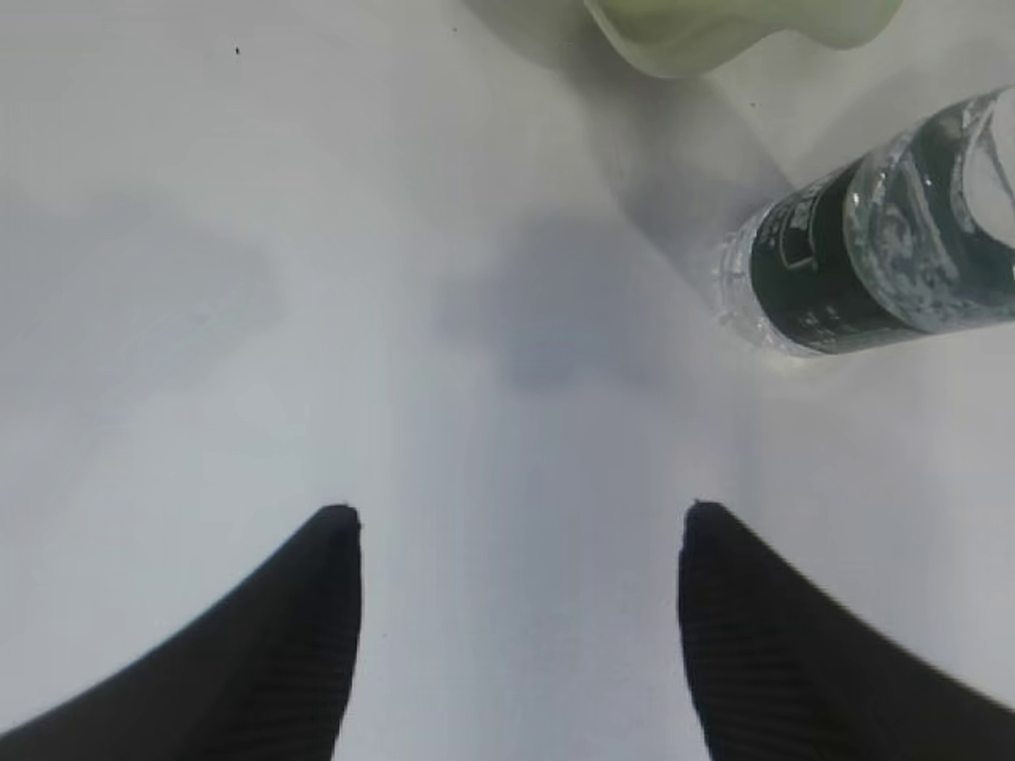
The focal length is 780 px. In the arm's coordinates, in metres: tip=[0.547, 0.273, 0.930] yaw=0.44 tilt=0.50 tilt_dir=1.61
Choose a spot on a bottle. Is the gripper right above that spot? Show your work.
Bottle: at (888, 252)
Going straight down, the gripper lands at: (426, 485)
Gap right in the picture ≈ 0.104 m
Gap up in the picture ≈ 0.065 m
Picture right, in the arm's axes = (cos(yaw), sin(yaw)) = (cos(0.44), sin(0.44)) = (0.905, 0.426)
Picture up, in the arm's axes = (-sin(yaw), cos(yaw)) = (-0.426, 0.905)
Move = gap right × picture right + gap up × picture up = 0.104 × (0.905, 0.426) + 0.065 × (-0.426, 0.905) = (0.066, 0.103) m
Target = tip + move = (0.547, 0.273) + (0.066, 0.103) = (0.613, 0.376) m
Distance to move = √(0.066² + 0.103²) = 0.122 m
Lined up (within 0.02 m)? 0.122 ≥ 0.02, so no
